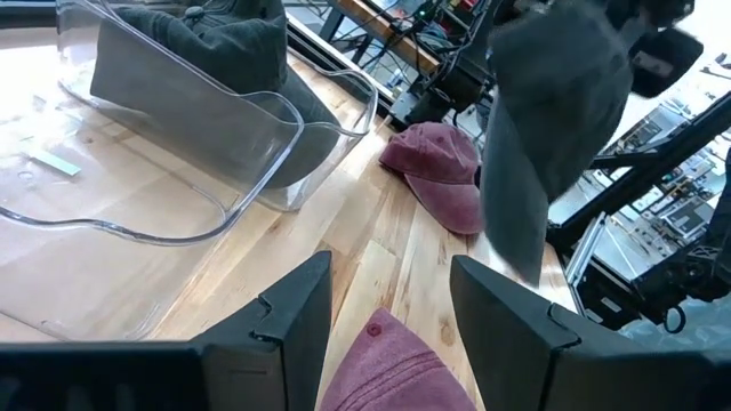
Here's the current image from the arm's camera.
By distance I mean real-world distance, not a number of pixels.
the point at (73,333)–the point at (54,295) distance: 2.5 centimeters
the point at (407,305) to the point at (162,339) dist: 21.3 centimeters
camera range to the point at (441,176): 52.6 centimeters
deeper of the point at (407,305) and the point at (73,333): the point at (407,305)
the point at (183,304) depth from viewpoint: 23.2 centimeters
